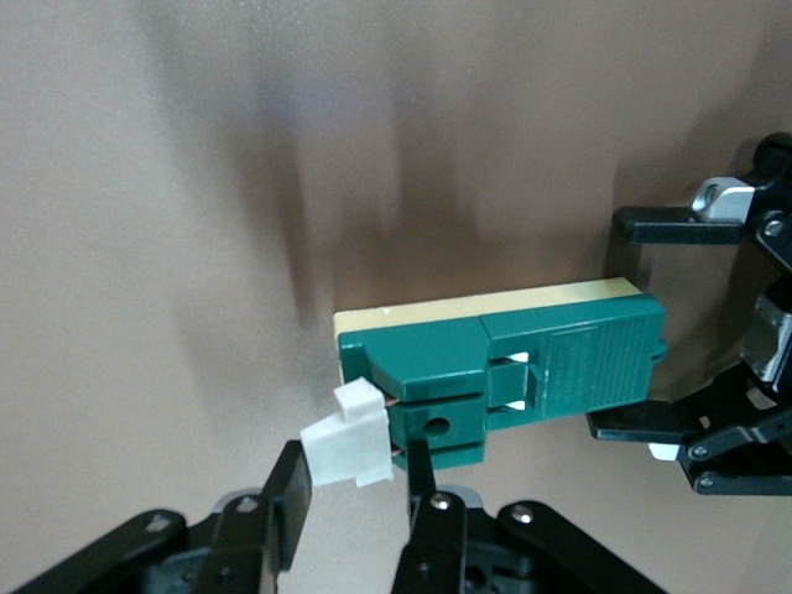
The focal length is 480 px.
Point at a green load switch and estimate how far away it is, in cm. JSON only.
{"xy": [472, 365], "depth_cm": 15.0}
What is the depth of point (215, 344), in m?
0.18
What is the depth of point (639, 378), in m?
0.18
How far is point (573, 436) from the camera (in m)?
0.23
